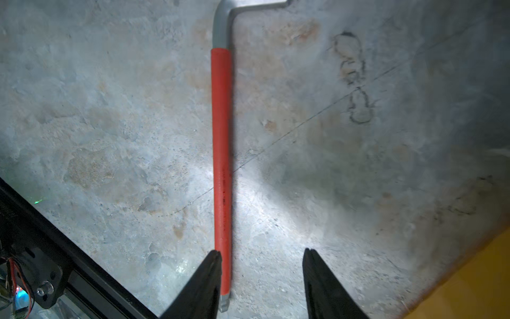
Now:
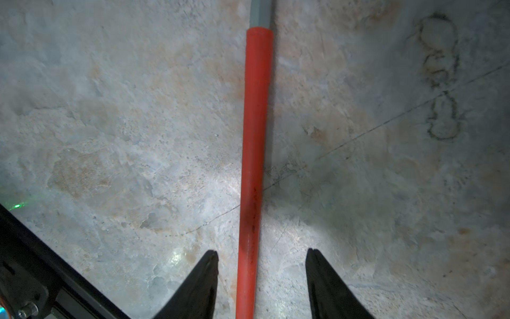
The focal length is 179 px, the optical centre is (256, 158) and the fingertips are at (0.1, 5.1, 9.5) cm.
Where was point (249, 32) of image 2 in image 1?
[212, 51]
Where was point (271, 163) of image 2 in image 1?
[238, 150]
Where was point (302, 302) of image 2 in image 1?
[270, 266]
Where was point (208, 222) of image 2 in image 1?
[192, 202]
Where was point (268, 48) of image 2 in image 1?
[227, 63]
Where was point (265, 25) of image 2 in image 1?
[223, 46]
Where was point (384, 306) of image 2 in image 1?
[334, 264]
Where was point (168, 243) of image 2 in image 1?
[160, 223]
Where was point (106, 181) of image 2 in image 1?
[111, 173]
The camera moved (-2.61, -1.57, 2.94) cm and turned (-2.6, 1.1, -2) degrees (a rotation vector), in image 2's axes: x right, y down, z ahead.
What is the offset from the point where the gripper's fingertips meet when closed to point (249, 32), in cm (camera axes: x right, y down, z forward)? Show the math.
Match in image 1: (212, 51)
Lens distortion: small
Corrected for the turn = (212, 51) rotated by (2.6, -1.1, 2) degrees = (211, 38)
Shift in x = 211 - 249 = -38 px
Pixels from centre = 211 - 256 = -45 px
Depth = (focal length * move right - pixels from centre * move ahead) / shift = (179 * (-2.61) - (-45) * 2.94) / (-38) = (-467.19 - (-132.3)) / (-38) = -334.89 / (-38) = 8.8 cm
Right of the camera ~ -0.4 cm
Down from the camera ~ -5.8 cm
From the fingertips = (right, down, depth) - fingertips = (-0.4, -5.8, 8.8) - (0.1, 5.1, 9.5) = (-0.5, -10.9, -0.7) cm
Between the fingers? no
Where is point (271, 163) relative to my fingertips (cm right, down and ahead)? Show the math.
Match in image 1: (238, 150)
Lens distortion: small
Corrected for the turn = (238, 150) rotated by (2.6, -1.1, 2) degrees = (235, 141)
Shift in x = 235 - 271 = -36 px
Pixels from centre = 235 - 256 = -21 px
Depth = (focal length * move right - pixels from centre * move ahead) / shift = (179 * (-2.61) - (-21) * 2.94) / (-36) = (-467.19 - (-61.74)) / (-36) = -405.45 / (-36) = 11.3 cm
Right of the camera = (x - centre x) * depth / focal length = (271 - 256) * 11.3 / 179 = 0.9 cm
Down from the camera = (y - centre y) * depth / focal length = (163 - 158) * 11.3 / 179 = 0.3 cm
From the fingertips = (right, down, depth) - fingertips = (0.9, 0.3, 11.3) - (0.1, 5.1, 9.5) = (0.8, -4.8, 1.8) cm
Between the fingers? no
